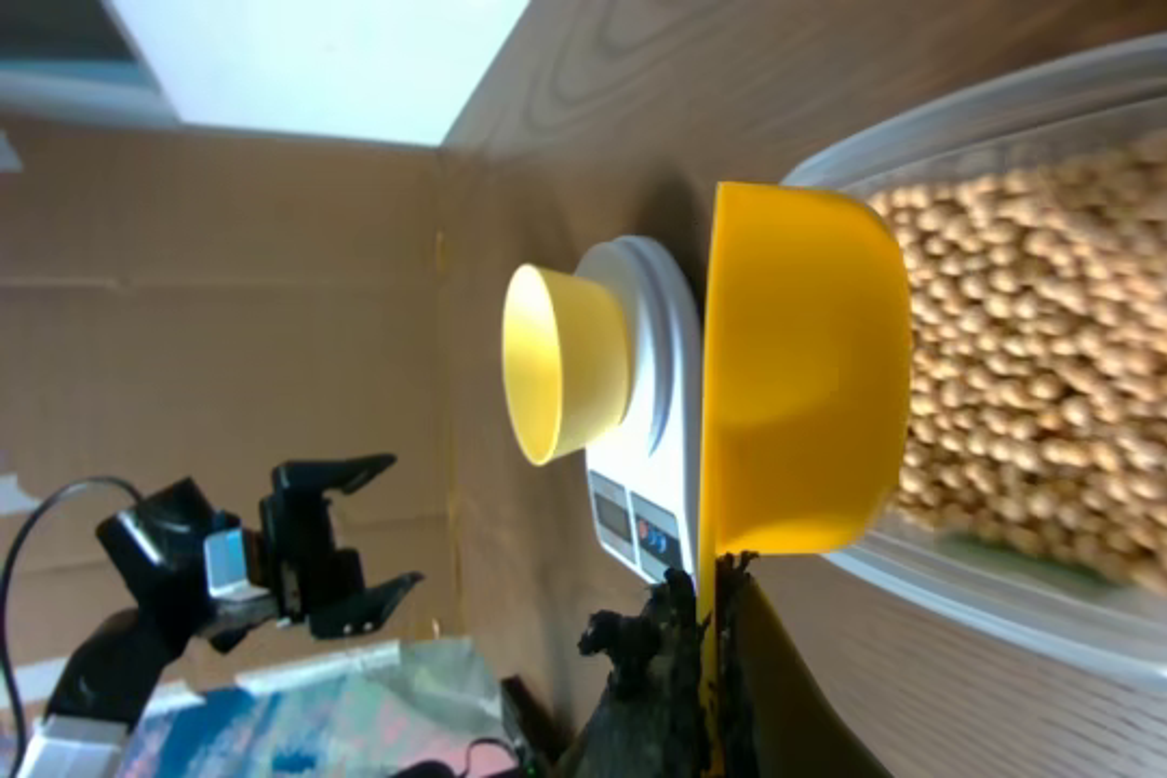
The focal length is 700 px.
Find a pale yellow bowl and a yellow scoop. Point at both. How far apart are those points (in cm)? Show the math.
Pale yellow bowl: at (569, 357), depth ≈ 37.5 cm
Yellow scoop: at (809, 338), depth ≈ 10.1 cm
Offset in the image plane ≈ 8.0 cm
Depth offset = 37.5 − 10.1 = 27.4 cm
Total distance = √(offset in the image plane² + depth offset²) = √(8.0² + 27.4²) = 28.5 cm
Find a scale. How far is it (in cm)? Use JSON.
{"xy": [645, 454], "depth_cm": 41.4}
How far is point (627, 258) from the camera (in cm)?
40.8
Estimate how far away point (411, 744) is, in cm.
118.3
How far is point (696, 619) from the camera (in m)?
0.086
